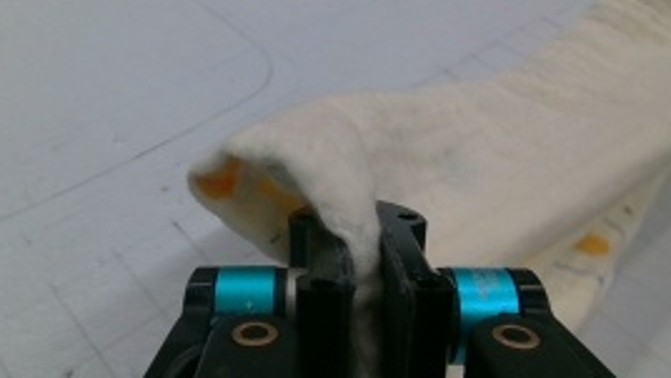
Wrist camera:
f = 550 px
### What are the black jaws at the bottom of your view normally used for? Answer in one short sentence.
They are normally used to grip and hold objects.

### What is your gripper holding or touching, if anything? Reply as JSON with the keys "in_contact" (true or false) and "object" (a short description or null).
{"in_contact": true, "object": "cream cloth"}

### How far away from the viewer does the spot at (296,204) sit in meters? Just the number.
0.124

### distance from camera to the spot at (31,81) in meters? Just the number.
0.203

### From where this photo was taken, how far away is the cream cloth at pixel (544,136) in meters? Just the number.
0.197

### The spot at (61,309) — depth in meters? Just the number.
0.141

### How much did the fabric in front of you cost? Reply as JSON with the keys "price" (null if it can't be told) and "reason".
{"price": null, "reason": "The photo doesn't show what the fabric cost, so I can't tell."}

